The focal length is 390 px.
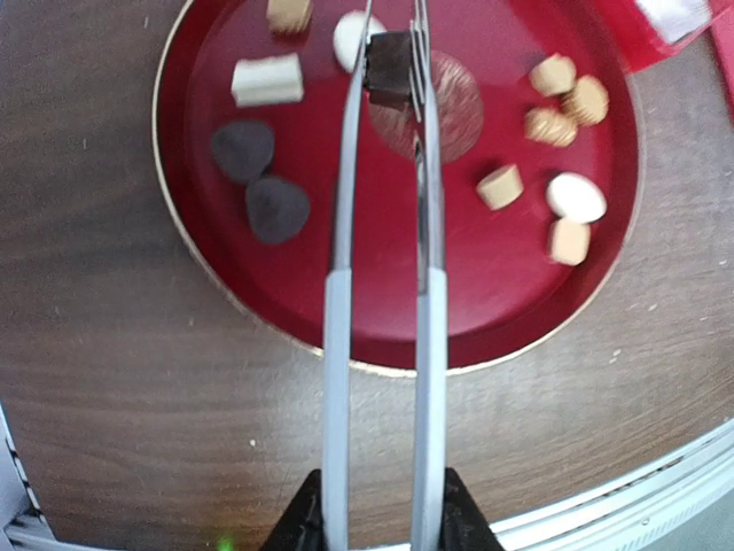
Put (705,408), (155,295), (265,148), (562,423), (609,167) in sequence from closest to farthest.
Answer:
1. (265,148)
2. (155,295)
3. (609,167)
4. (562,423)
5. (705,408)

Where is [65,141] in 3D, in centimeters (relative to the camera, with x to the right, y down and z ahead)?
(-19.6, -9.1, 17.7)

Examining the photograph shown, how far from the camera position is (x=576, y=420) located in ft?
0.835

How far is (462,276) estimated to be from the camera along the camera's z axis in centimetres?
22.3

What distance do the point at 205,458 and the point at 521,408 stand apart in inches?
8.33

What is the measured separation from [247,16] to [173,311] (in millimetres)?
180

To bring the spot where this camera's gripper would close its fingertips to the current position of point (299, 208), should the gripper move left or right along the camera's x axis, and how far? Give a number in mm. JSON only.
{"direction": "left", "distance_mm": 39}

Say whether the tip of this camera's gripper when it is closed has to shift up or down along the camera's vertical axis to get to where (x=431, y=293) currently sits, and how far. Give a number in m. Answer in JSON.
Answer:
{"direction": "up", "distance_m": 0.052}

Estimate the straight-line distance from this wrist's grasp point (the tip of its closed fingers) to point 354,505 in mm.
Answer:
169

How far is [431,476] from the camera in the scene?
2.66 inches

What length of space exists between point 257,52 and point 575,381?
0.986ft

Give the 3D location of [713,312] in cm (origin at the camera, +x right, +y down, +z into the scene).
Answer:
(32.4, 2.5, 27.4)

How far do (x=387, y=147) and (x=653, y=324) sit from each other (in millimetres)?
249

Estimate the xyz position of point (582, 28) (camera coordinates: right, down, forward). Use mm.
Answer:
(148, -187, 209)

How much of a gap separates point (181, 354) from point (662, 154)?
0.380 m

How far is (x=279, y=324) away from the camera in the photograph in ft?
0.620

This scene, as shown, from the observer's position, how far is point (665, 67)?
23.9cm

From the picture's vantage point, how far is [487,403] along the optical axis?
23.9cm

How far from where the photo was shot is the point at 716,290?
272 mm

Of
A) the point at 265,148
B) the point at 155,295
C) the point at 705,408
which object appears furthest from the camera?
the point at 705,408

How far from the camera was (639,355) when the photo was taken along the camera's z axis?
259mm

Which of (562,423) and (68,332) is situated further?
(562,423)

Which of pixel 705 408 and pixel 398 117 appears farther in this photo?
pixel 705 408

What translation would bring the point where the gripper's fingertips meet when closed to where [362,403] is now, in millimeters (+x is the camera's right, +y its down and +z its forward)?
(-10, 17, 132)

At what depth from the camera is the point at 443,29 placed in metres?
0.203

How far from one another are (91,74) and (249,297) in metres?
0.184

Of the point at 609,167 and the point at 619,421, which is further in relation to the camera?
the point at 619,421
